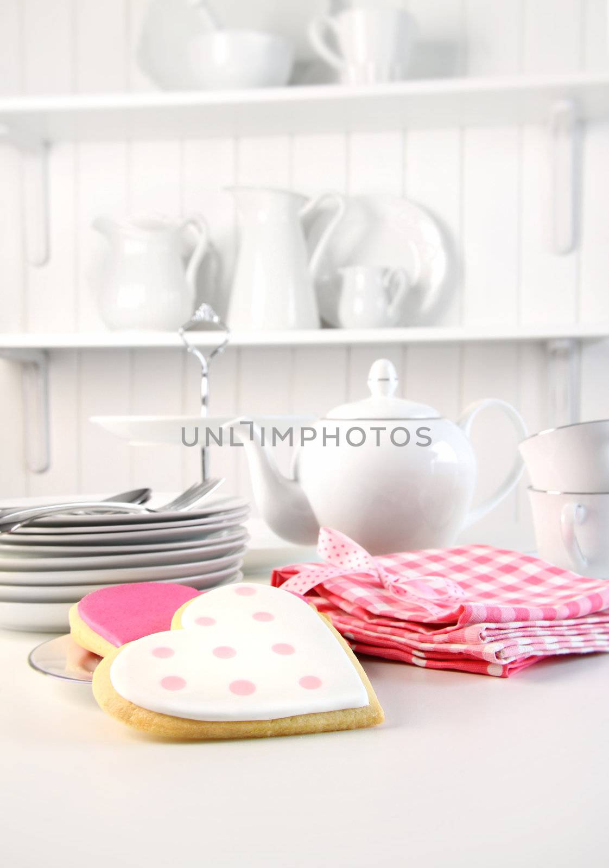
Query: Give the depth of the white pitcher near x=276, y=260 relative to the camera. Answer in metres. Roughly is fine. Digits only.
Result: 1.74
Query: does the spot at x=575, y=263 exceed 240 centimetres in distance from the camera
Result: No.
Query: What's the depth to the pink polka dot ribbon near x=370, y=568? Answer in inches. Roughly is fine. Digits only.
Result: 31
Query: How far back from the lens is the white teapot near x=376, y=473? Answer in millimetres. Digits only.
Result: 963
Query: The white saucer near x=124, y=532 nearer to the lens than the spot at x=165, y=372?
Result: Yes.
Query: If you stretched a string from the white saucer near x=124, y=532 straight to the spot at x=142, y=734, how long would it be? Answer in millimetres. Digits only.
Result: 183
